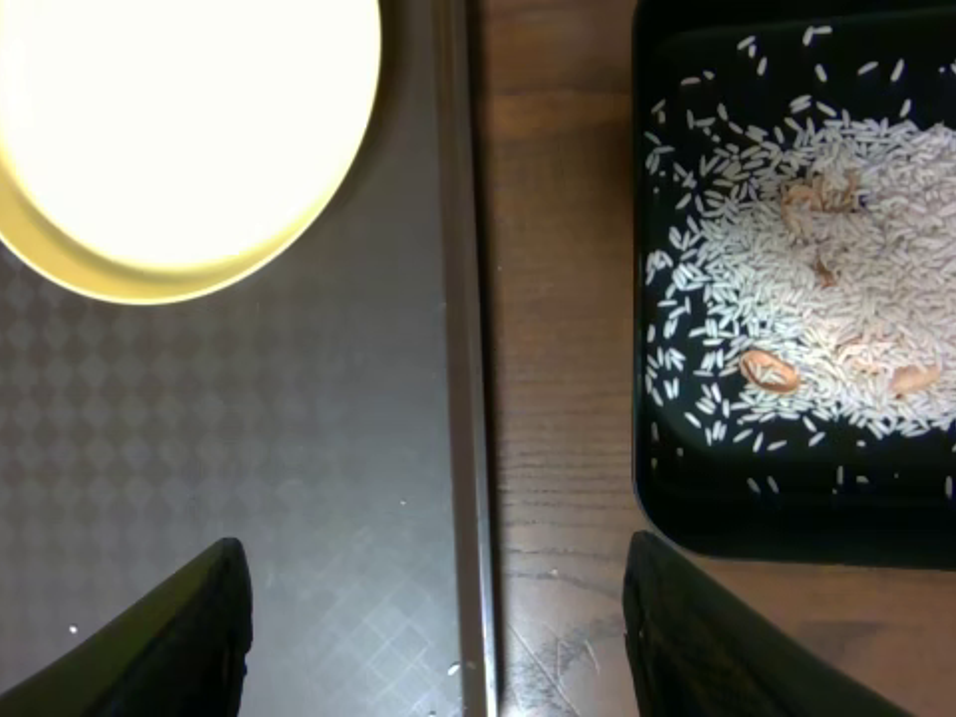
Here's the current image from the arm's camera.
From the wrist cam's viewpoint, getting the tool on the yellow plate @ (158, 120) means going up.
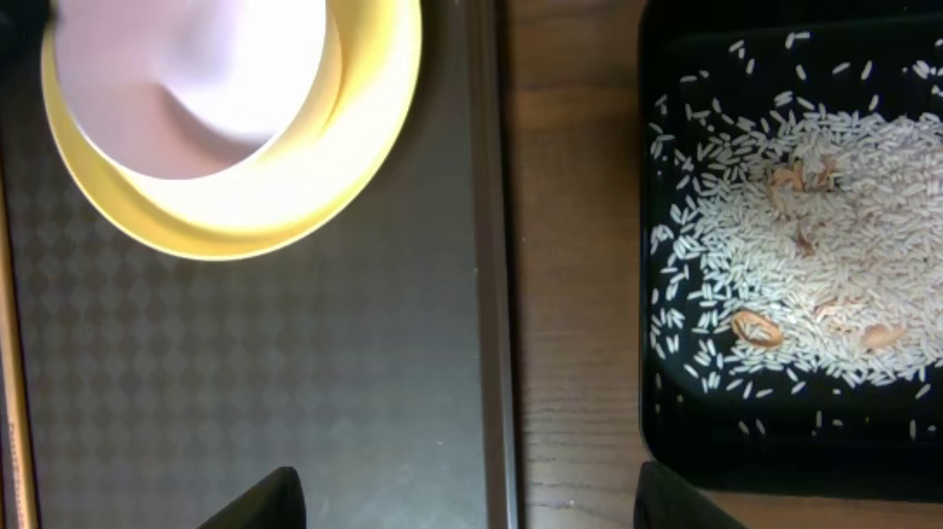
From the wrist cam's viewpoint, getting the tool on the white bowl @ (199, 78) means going up.
